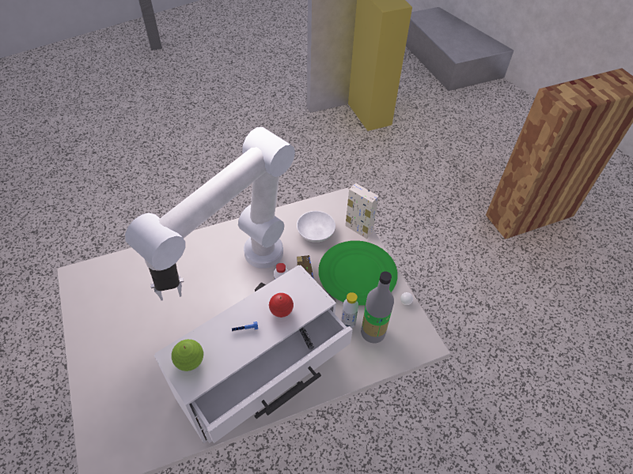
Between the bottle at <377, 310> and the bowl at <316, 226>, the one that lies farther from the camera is the bowl.
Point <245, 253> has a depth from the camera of 1.69 metres.
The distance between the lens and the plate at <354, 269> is 1.70 metres.
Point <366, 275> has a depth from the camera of 1.68 metres.
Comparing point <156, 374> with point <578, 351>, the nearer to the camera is point <156, 374>.
